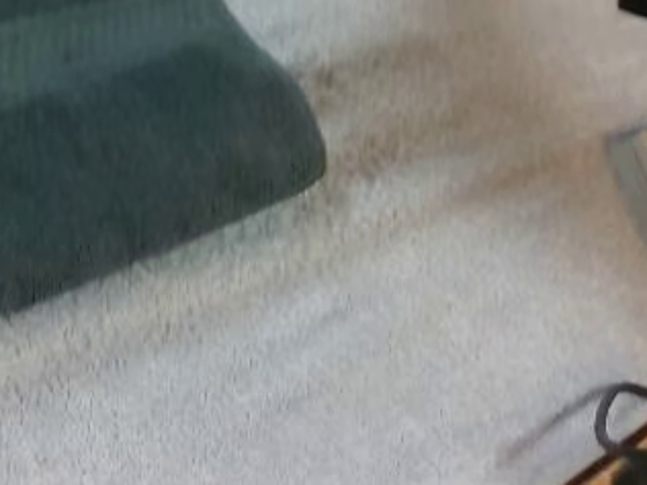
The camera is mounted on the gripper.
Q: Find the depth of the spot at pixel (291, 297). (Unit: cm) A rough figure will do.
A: 47
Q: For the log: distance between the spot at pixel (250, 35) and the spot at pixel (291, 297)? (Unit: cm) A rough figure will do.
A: 11
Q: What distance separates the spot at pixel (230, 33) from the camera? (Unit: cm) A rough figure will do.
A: 49
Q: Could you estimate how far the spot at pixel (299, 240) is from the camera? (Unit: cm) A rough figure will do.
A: 48
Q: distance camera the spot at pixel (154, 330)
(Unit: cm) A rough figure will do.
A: 42
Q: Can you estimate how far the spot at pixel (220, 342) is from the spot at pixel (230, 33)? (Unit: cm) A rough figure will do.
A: 13
